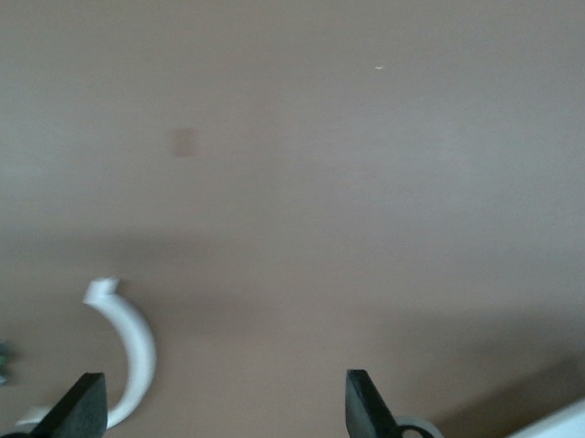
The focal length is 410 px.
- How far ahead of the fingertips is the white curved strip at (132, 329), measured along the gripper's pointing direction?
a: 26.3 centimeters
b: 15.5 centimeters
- a: 26.3 centimeters
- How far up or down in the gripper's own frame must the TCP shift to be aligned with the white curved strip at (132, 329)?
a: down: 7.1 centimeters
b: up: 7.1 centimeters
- a: down: 7.1 centimeters
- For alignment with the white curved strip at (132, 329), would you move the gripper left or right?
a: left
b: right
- a: left
